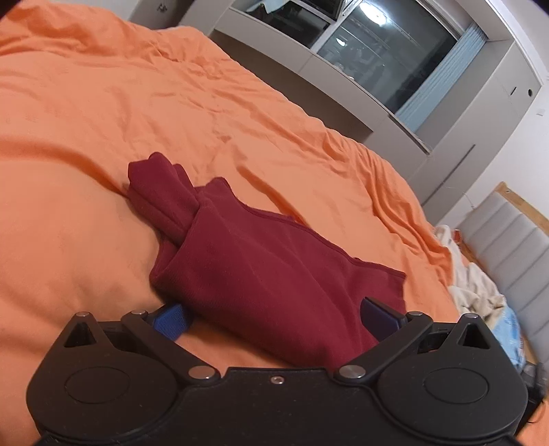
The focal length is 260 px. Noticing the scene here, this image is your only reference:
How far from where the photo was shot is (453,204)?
187.1 cm

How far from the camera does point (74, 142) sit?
0.476ft

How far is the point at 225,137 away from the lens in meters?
0.485

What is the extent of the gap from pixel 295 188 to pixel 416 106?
6.855 feet

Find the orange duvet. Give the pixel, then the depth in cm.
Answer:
[103,103], 30.6 cm

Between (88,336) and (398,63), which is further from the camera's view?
(398,63)

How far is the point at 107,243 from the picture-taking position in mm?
116

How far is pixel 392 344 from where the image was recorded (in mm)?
73

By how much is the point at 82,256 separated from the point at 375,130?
1.899 meters

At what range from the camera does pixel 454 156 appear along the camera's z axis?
5.433 feet

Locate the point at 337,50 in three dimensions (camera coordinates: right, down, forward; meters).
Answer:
(0.578, -1.840, 1.987)

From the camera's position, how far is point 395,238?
714mm

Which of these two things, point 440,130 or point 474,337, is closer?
point 474,337

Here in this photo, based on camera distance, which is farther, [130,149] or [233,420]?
[130,149]

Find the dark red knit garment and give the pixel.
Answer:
(275, 271)

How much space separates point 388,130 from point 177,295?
190.1cm

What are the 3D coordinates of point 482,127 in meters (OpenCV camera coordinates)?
(1.686, -0.913, 1.480)

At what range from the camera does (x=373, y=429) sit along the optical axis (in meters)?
0.040

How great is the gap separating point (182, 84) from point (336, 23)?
200.5 centimetres
